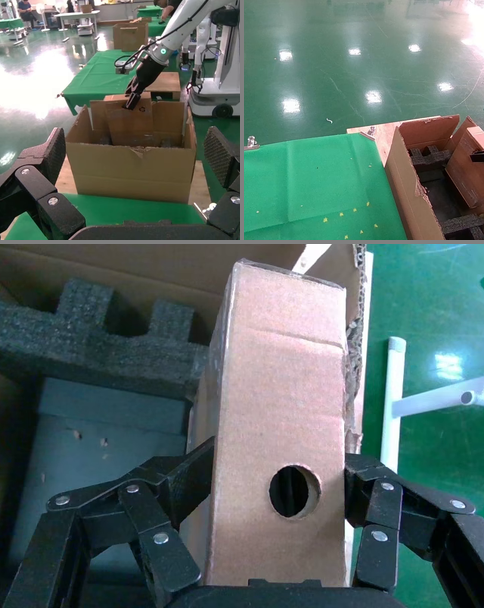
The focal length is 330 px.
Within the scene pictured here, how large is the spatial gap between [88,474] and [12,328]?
16.6cm

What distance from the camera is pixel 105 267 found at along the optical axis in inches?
12.09

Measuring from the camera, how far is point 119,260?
0.975 ft

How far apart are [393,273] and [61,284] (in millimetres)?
1281

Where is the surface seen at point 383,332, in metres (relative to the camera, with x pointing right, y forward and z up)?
(0.541, 1.243, 0.353)

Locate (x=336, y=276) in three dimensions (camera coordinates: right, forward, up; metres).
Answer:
(0.060, 0.208, 0.095)

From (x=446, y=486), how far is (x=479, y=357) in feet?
1.84

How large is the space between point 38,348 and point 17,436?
0.13 metres

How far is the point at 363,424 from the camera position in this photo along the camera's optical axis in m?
1.21

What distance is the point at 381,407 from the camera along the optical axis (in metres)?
1.23

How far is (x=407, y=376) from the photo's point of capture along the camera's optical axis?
4.104ft

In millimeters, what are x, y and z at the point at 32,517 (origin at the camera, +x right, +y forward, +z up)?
(-230, 363, -100)

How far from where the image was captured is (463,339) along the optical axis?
132.8 cm

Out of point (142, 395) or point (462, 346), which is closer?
point (142, 395)

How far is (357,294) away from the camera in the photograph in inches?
7.26

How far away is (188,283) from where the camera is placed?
315mm

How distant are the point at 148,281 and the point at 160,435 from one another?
0.551ft

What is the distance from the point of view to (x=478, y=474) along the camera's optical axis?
1296mm

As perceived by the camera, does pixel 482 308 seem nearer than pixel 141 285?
No

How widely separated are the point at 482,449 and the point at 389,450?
1.499 feet
